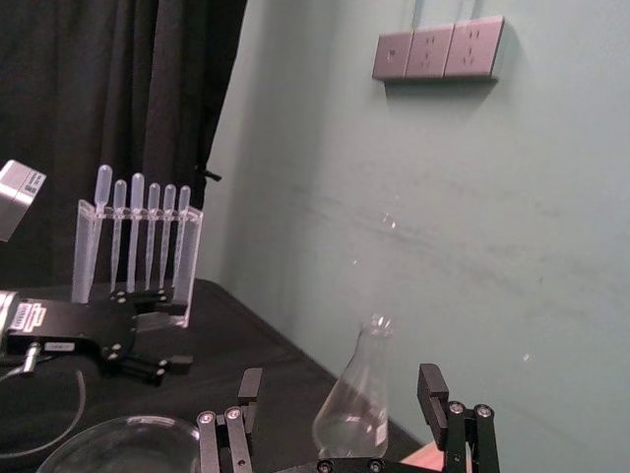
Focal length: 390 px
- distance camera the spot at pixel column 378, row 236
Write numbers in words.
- thirty-four inches
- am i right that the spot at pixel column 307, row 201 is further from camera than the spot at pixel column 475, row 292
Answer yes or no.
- yes
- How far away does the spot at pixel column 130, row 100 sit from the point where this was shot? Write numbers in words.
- thirty-six inches
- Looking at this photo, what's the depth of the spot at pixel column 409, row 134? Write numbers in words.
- thirty-one inches
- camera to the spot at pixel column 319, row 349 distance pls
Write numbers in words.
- forty inches
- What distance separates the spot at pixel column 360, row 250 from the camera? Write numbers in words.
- thirty-five inches
